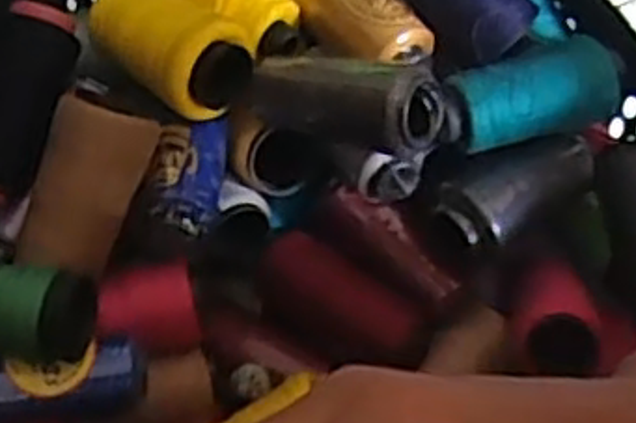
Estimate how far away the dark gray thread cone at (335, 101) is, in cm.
61.9
